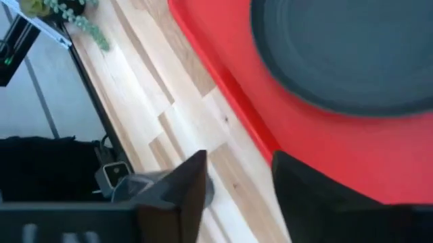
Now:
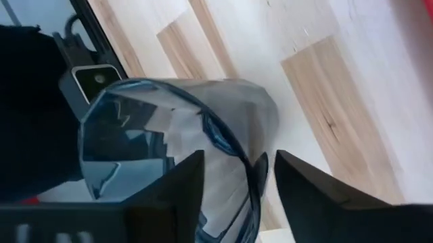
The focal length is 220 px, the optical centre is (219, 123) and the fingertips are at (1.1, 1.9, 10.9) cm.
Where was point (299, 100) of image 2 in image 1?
[218, 174]
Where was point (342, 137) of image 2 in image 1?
[241, 193]
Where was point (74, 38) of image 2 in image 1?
[104, 148]
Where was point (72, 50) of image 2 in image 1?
[103, 155]
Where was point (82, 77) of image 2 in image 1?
[107, 170]
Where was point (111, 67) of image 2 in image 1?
[123, 163]
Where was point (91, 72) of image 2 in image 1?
[112, 167]
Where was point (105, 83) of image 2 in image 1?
[120, 172]
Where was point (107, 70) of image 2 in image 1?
[121, 165]
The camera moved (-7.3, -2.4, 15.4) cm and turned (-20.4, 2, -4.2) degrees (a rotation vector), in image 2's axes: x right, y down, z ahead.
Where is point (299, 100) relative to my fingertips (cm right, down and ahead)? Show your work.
Same point in image 1: (218, 174)
Lens distortion: small
Corrected for the turn = (218, 174) rotated by (20.4, -2, 4.2) degrees = (210, 94)
Parallax in x = 210 - 299 = -89 px
Pixels from centre = 210 - 219 = -9 px
Depth = (focal length × move right - pixels from centre × move ahead) / parallax = (220 × (-7.3) - (-9) × 15.4) / (-89) = (-1606 - (-138.6)) / (-89) = -1467.4 / (-89) = 16.5 cm
Right of the camera = (x - centre x) × depth / focal length = (299 - 219) × 16.5 / 220 = 6.0 cm
Down from the camera = (y - centre y) × depth / focal length = (100 - 123) × 16.5 / 220 = -1.7 cm
From the fingertips = (right, down, depth) - fingertips = (6.0, -1.7, 16.5) - (1.1, 1.9, 10.9) = (4.9, -3.6, 5.6) cm
Is that point where the fingertips would close? no
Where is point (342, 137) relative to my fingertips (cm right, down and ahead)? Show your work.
Same point in image 1: (241, 193)
Lens distortion: small
Corrected for the turn = (241, 193) rotated by (20.4, -2, 4.2) degrees = (230, 113)
Parallax in x = 230 - 342 = -112 px
Pixels from centre = 230 - 219 = 11 px
Depth = (focal length × move right - pixels from centre × move ahead) / parallax = (220 × (-7.3) - 11 × 15.4) / (-112) = (-1606 - 169.4) / (-112) = -1775.4 / (-112) = 15.9 cm
Right of the camera = (x - centre x) × depth / focal length = (342 - 219) × 15.9 / 220 = 8.9 cm
Down from the camera = (y - centre y) × depth / focal length = (137 - 123) × 15.9 / 220 = 1.0 cm
From the fingertips = (right, down, depth) - fingertips = (8.9, 1.0, 15.9) - (1.1, 1.9, 10.9) = (7.8, -0.9, 5.0) cm
Is that point where the fingertips would close? no
